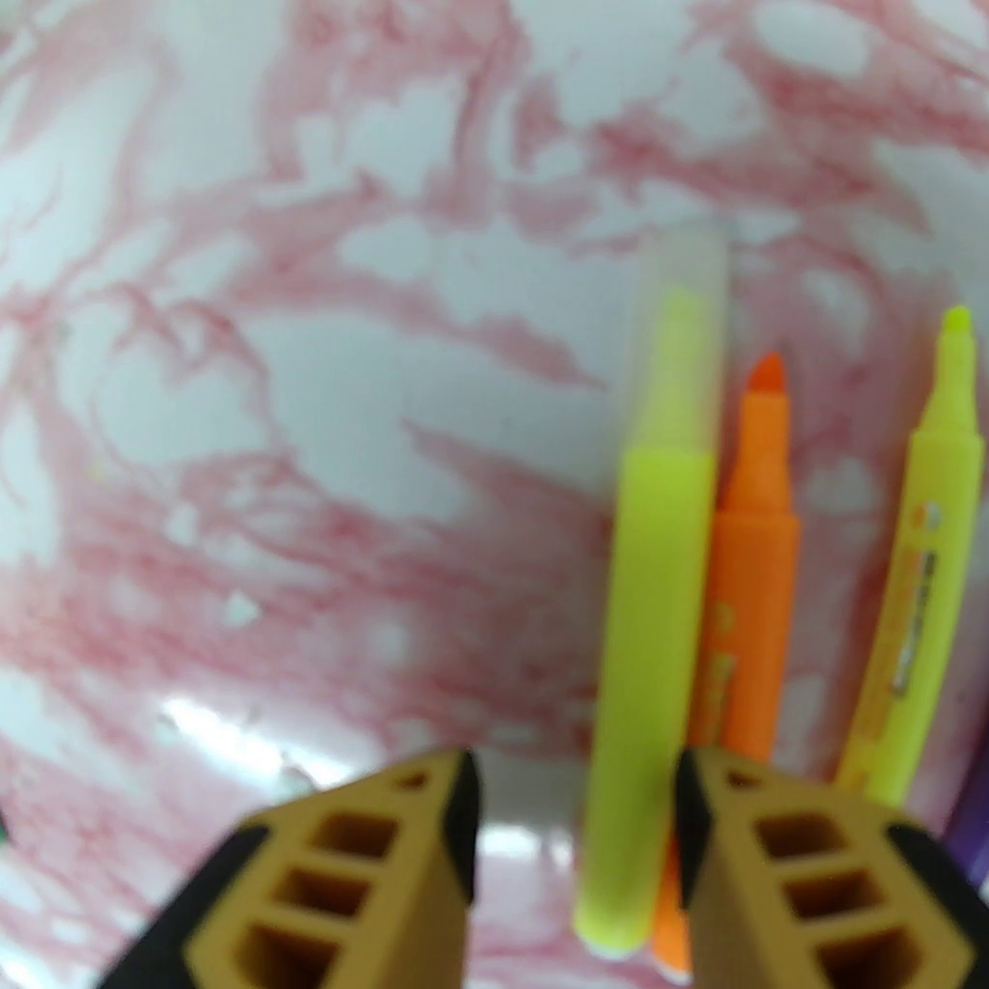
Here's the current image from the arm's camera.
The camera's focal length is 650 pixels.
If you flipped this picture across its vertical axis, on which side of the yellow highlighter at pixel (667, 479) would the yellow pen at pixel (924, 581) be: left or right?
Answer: Left.
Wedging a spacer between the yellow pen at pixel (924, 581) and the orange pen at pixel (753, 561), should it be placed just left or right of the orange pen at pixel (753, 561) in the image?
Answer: Right.
